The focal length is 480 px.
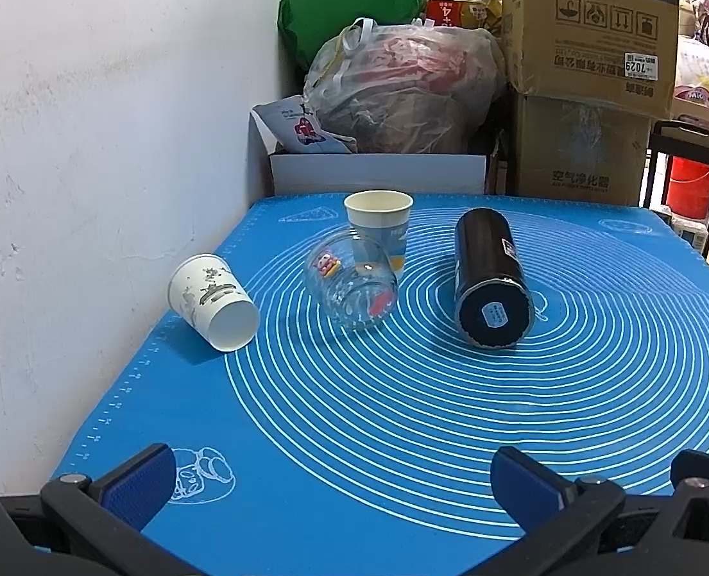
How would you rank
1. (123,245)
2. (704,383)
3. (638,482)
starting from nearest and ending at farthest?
(638,482), (704,383), (123,245)

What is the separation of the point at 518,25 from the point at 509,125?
0.772 feet

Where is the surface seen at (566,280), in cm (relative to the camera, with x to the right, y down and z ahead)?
(23.7, -1.2, 49.9)

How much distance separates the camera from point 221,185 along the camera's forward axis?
25.87 inches

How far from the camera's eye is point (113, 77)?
0.39 m

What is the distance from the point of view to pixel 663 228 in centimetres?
64.7

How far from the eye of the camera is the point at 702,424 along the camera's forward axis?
29.1 cm

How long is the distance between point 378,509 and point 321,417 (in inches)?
3.55

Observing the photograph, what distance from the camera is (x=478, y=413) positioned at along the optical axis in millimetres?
328

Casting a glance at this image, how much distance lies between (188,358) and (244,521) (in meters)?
0.19

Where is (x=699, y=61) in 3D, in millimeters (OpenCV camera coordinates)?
(718, -497, 723)

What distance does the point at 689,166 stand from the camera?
1927mm

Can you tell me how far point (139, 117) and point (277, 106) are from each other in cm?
31.2

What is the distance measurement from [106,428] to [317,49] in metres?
0.81

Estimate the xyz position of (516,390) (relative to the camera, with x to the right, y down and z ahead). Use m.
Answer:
(0.125, 0.077, 0.346)

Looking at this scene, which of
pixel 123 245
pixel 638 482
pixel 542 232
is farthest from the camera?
pixel 542 232

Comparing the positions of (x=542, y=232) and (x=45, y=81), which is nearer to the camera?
(x=45, y=81)

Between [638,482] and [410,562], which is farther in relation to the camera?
[638,482]

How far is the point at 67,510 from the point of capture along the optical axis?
0.239ft

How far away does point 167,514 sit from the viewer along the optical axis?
258mm

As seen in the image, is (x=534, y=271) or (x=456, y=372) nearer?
(x=456, y=372)

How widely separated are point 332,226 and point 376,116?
247 millimetres

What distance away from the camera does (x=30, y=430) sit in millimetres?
289
